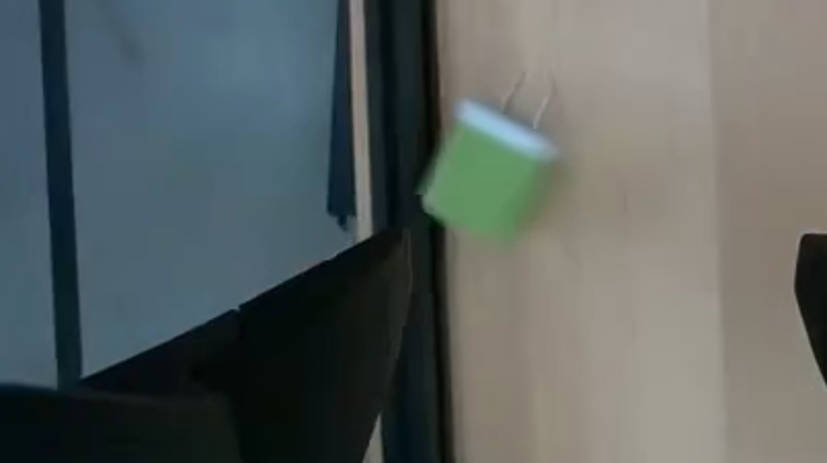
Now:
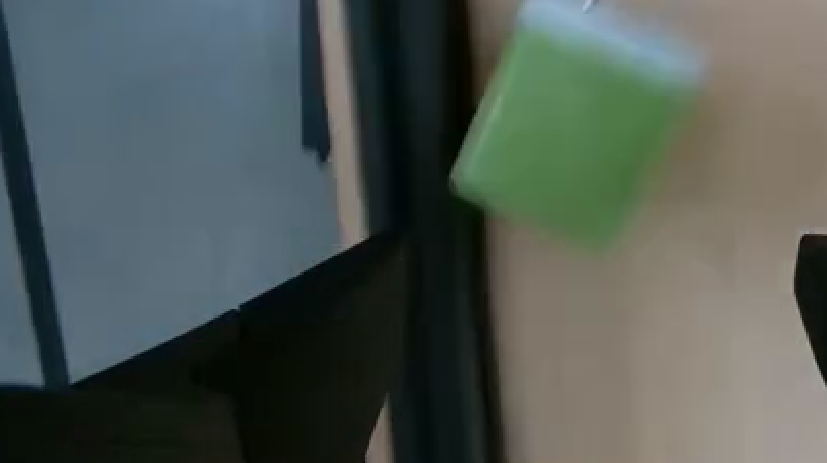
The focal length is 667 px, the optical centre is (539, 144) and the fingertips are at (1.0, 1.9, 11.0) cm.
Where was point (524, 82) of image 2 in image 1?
[461, 151]
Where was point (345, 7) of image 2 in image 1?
[363, 105]
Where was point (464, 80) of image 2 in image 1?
[430, 147]
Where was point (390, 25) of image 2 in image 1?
[387, 116]
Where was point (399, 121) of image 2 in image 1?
[389, 171]
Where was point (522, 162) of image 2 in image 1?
[461, 196]
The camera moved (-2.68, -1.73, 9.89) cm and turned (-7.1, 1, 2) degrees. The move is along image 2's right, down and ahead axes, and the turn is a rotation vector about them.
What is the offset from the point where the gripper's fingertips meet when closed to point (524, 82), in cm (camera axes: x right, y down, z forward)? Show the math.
Same point in image 1: (461, 151)
Lens distortion: small
With the camera's turn undone = (461, 151) rotated by (7.1, -1, -2) degrees = (447, 71)
Disparity in x = 447 - 524 = -77 px
Pixels from centre = 447 - 539 = -92 px
Depth = (focal length × move right - pixels from centre × move ahead) / disparity = (667 × (-2.68) - (-92) × 9.89) / (-77) = (-1787.56 - (-909.88)) / (-77) = -877.68 / (-77) = 11.4 cm
Right of the camera = (x - centre x) × depth / focal length = (524 - 539) × 11.4 / 667 = -0.3 cm
Down from the camera = (y - centre y) × depth / focal length = (82 - 144) × 11.4 / 667 = -1.1 cm
From the fingertips = (right, down, depth) - fingertips = (-0.3, -1.1, 11.4) - (1.0, 1.9, 11.0) = (-1.3, -3.0, 0.4) cm
If I closed now, would that point be between the fingertips? no
